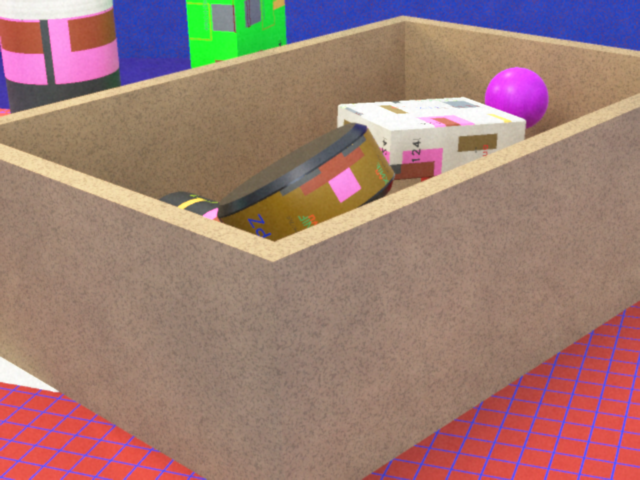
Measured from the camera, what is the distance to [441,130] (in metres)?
0.600

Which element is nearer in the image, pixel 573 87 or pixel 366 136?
pixel 366 136

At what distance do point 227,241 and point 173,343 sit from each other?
6.9 centimetres

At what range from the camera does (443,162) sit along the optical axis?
60.7 cm

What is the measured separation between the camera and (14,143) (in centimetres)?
60.8

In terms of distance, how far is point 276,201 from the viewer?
0.504 m

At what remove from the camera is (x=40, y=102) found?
0.731 metres

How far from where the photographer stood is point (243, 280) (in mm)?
433

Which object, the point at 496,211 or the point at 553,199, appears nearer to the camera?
the point at 496,211

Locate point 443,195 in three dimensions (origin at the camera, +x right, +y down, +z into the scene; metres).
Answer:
(0.053, -0.019, 0.484)

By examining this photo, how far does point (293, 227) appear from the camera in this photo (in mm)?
506

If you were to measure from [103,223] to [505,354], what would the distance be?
20.8 centimetres

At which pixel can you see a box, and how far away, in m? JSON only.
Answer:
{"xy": [434, 132], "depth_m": 0.599}

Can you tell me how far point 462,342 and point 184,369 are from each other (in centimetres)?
13.2

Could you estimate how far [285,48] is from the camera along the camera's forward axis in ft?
2.447

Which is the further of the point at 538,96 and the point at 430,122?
the point at 538,96

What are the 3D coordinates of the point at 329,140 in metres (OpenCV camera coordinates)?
(0.005, -0.047, 0.531)

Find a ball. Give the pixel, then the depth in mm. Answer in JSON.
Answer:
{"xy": [518, 95], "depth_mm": 692}

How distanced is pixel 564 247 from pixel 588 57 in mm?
197
